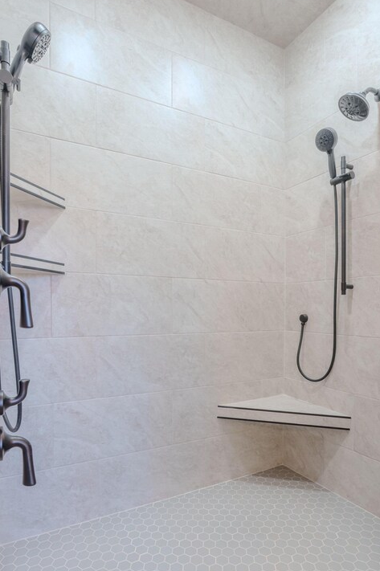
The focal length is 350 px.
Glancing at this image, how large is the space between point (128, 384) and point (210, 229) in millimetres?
1001

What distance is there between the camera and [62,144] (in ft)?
5.71

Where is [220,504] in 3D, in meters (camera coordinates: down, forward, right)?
(1.18, 1.75, 0.16)

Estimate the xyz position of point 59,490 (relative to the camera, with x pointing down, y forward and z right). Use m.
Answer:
(0.98, 1.60, -0.62)

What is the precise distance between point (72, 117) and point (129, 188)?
40 cm

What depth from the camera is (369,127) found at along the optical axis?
72.1 inches

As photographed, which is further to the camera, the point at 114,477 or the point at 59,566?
the point at 114,477

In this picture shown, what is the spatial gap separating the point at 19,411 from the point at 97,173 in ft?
3.82

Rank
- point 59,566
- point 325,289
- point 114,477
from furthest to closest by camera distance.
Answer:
point 325,289
point 114,477
point 59,566

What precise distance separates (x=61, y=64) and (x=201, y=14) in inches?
36.8

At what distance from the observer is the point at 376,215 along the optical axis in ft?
5.79

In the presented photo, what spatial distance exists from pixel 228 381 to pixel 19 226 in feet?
4.66

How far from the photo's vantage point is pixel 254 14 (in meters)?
2.17

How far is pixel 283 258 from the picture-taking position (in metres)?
2.32

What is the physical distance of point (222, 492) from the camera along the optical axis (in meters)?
1.88

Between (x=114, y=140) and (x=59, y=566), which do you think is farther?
(x=114, y=140)

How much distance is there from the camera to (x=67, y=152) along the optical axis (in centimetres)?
175

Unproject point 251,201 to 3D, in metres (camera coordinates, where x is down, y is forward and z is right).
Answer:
(-0.52, 2.24, 0.39)

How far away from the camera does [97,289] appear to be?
1.77 meters

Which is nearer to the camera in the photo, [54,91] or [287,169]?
[54,91]

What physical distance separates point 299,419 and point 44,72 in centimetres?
214

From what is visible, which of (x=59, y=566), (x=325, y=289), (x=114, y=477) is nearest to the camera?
(x=59, y=566)

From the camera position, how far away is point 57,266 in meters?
1.69
